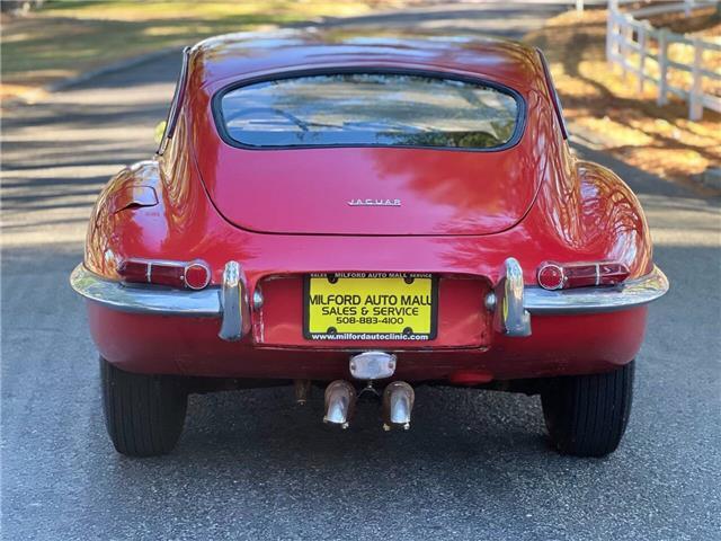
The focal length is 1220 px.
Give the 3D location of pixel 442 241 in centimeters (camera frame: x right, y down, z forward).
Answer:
(27, -10, 409)

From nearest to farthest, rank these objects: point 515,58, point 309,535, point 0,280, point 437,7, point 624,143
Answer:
point 309,535
point 515,58
point 0,280
point 624,143
point 437,7

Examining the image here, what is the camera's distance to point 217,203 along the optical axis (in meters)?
4.27

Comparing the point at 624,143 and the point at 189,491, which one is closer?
the point at 189,491

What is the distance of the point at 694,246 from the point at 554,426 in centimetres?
424

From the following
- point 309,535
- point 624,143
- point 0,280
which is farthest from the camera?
point 624,143

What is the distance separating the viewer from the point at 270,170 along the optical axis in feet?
14.5

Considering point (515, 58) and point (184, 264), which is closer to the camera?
point (184, 264)

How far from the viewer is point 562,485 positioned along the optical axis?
4.48 m

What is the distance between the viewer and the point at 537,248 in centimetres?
413

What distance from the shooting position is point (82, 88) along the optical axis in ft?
68.2

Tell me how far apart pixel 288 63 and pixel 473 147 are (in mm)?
819

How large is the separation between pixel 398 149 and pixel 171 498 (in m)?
1.52

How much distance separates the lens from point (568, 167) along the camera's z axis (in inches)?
186

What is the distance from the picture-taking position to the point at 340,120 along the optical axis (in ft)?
16.2

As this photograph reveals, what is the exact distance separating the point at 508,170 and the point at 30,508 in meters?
2.09

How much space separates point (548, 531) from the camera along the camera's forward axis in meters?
4.06

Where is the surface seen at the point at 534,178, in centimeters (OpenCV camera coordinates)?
(64, -34, 446)

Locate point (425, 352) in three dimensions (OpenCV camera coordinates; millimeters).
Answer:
(216, 272, 4062)

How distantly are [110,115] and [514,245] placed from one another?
13.4 metres

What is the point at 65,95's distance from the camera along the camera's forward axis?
1980 cm

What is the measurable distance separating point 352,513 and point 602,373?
3.52ft

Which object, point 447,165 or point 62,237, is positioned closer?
point 447,165
